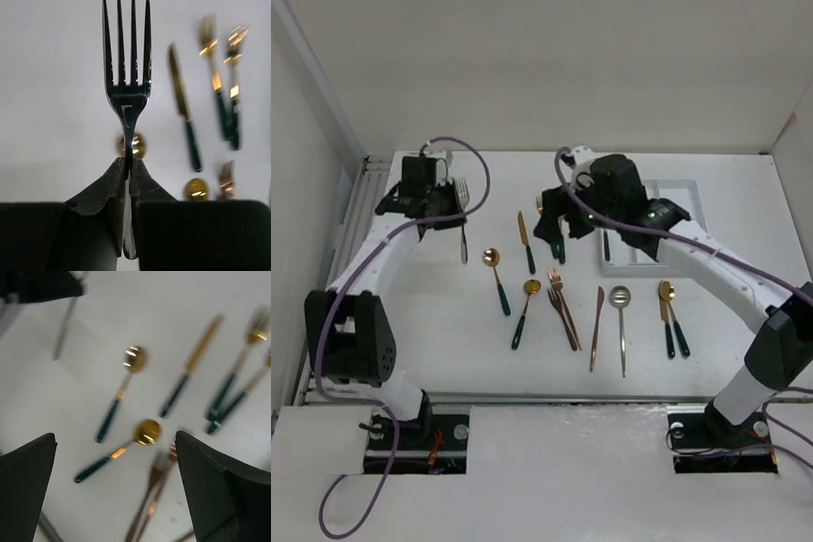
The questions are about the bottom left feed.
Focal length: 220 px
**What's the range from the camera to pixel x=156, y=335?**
about 0.401 m

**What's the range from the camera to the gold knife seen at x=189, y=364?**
about 0.375 m

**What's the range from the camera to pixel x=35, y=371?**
about 0.465 m

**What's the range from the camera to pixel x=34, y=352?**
about 0.474 m

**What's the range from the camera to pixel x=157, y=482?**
about 0.358 m

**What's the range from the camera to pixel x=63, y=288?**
about 0.241 m

